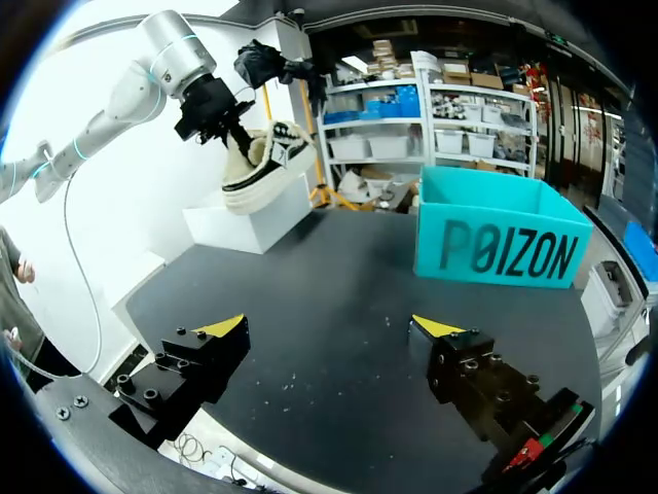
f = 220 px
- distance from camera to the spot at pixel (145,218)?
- 1125 millimeters
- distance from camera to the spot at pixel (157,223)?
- 1218 millimeters
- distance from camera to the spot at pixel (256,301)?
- 418 millimeters
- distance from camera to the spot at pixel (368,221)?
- 639 millimeters
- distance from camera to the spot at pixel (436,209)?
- 322 millimeters
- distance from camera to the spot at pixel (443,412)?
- 182 millimeters
